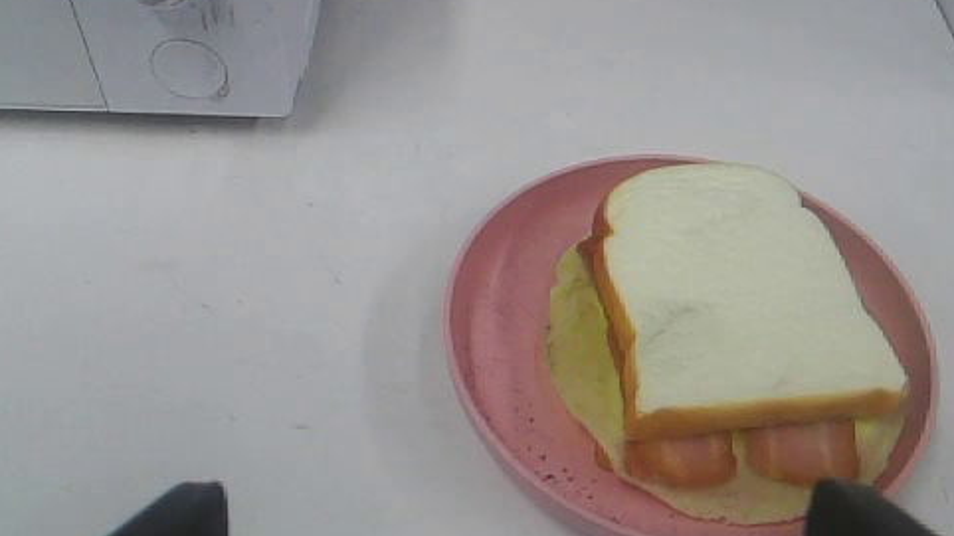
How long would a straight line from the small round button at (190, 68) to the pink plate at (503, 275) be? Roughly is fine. 7 in.
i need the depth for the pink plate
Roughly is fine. 18 in.
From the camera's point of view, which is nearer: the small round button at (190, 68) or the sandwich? The sandwich.
